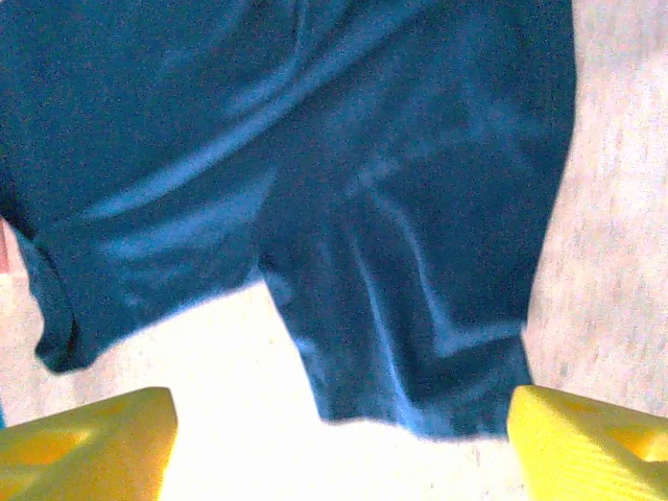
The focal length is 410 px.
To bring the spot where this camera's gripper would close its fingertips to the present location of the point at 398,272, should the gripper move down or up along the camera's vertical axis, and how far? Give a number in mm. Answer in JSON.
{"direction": "up", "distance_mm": 23}

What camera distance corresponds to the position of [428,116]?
0.768 feet

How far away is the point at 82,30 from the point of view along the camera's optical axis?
384 mm

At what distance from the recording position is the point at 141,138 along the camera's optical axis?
1.189 feet

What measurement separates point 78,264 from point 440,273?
0.397 metres

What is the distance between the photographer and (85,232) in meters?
0.425

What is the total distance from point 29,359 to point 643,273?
2.188 feet

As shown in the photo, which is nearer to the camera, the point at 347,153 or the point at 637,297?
the point at 637,297

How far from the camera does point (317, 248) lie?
11.10 inches

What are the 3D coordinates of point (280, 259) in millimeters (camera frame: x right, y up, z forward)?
(-40, -3, 299)

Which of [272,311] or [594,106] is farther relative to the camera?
[272,311]

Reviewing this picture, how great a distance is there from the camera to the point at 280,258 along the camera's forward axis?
11.76 inches

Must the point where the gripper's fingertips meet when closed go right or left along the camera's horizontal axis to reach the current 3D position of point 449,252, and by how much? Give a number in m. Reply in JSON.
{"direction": "right", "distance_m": 0.064}

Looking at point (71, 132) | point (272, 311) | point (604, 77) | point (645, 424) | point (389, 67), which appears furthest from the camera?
point (71, 132)

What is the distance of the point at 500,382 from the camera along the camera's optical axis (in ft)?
0.766

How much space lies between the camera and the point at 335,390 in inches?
11.57

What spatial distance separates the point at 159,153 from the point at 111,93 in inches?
3.41

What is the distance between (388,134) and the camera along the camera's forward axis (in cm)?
24.7

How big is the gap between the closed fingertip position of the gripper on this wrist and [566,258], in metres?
0.171

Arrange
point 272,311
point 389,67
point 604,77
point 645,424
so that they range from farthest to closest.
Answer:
point 272,311 > point 389,67 > point 604,77 > point 645,424

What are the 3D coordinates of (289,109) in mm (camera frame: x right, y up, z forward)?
(-31, 100, 279)

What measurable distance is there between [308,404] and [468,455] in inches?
4.68

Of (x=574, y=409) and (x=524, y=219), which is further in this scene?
(x=524, y=219)

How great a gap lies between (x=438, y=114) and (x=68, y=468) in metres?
0.226

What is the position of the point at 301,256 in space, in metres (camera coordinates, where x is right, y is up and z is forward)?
(-0.024, -0.001, 0.290)

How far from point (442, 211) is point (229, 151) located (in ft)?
0.560

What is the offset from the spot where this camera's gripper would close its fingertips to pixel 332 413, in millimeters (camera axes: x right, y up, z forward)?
(-4, -83, 207)
